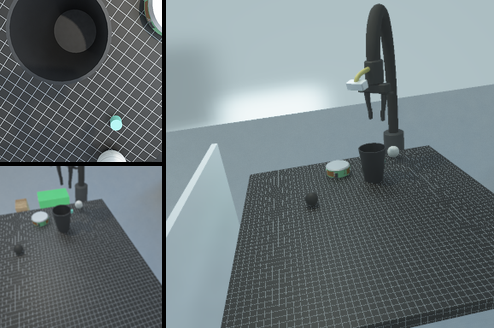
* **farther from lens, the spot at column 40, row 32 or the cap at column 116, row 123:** the cap at column 116, row 123
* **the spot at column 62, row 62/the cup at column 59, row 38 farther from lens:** the cup at column 59, row 38
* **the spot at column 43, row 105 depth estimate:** 31.6 centimetres
